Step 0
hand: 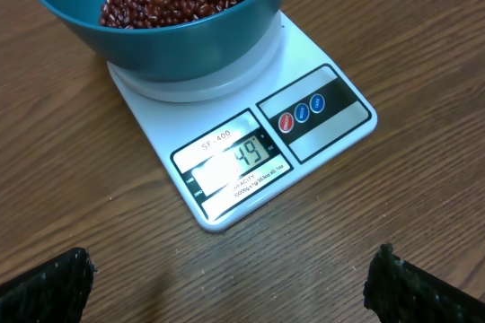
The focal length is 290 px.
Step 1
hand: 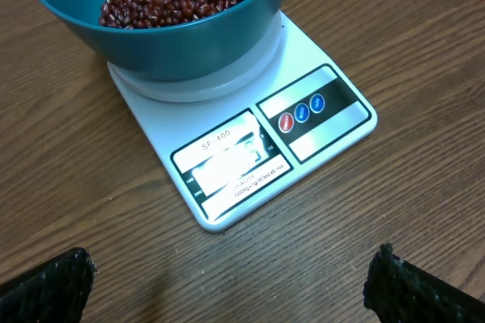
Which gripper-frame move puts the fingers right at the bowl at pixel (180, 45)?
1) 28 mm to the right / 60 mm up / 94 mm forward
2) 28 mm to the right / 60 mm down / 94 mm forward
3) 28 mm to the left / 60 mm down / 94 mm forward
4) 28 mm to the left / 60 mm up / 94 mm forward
4

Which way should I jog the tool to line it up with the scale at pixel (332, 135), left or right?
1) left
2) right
2

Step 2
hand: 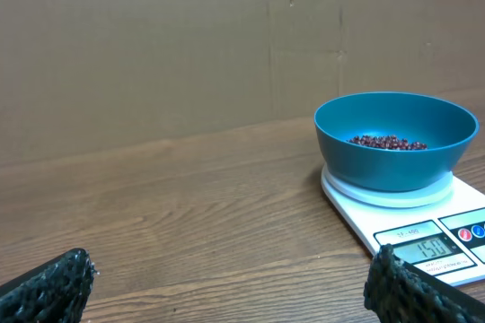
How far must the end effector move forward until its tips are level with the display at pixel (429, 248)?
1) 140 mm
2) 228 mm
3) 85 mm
1

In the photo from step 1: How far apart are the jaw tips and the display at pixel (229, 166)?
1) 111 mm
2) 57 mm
1

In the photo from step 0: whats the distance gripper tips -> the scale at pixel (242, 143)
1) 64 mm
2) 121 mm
2

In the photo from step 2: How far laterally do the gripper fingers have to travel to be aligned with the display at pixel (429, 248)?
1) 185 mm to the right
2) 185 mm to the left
1

